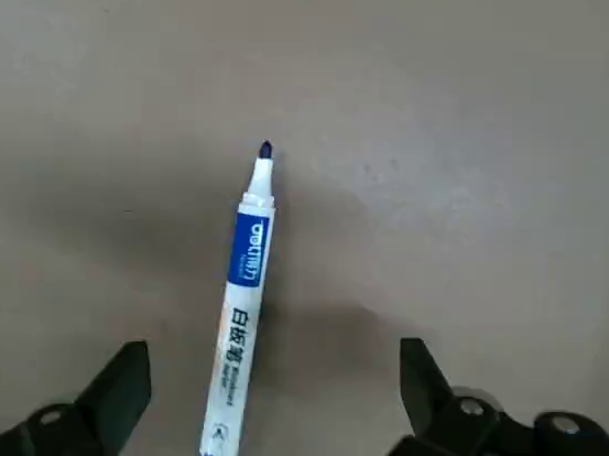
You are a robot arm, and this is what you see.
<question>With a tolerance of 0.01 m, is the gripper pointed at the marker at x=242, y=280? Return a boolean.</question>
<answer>false</answer>
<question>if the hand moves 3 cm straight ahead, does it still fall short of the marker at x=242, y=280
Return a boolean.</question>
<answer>false</answer>
